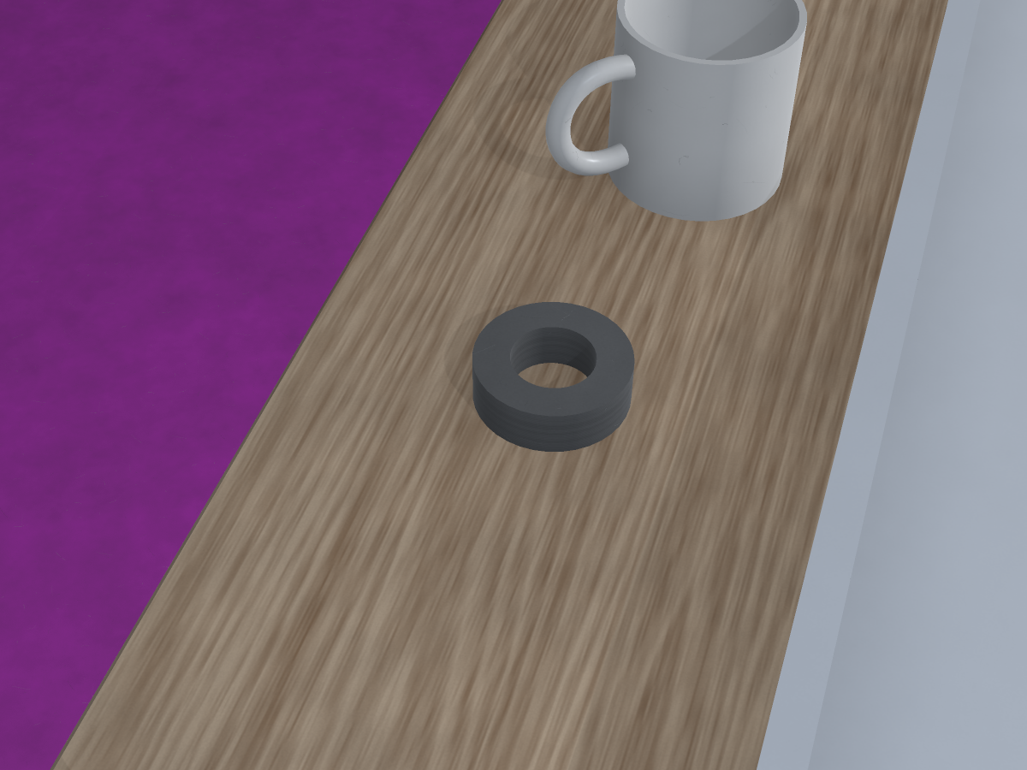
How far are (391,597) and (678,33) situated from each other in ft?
0.965

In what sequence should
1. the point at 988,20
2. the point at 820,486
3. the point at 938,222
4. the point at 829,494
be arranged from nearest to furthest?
the point at 829,494, the point at 820,486, the point at 938,222, the point at 988,20

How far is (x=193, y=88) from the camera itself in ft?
6.952

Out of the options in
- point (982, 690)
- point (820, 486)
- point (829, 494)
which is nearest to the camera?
point (829, 494)

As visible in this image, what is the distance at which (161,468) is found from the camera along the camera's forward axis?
1663 millimetres

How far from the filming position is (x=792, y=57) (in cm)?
64.6

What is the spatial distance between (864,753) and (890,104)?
34.6 centimetres

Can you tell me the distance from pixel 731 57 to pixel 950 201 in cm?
11.2

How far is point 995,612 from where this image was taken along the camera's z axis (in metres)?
0.542

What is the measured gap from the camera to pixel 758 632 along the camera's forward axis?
53.9 centimetres

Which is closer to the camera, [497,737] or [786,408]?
[497,737]

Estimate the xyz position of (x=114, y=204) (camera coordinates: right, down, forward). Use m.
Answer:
(-0.477, -0.216, 1.954)

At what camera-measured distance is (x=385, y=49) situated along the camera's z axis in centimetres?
218.6

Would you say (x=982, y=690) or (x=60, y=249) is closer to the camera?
(x=982, y=690)

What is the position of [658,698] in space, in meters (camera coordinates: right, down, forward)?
(0.046, 0.100, 0.521)

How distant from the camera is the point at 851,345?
0.635 m

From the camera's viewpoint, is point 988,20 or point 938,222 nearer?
point 938,222

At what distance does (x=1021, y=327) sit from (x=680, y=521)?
0.170m

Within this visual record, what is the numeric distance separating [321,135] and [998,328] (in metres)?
1.507

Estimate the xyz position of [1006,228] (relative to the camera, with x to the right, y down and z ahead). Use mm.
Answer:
(205, -65, 680)

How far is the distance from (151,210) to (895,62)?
1329mm

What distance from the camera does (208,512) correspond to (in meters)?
0.573

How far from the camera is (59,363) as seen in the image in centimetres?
176.6
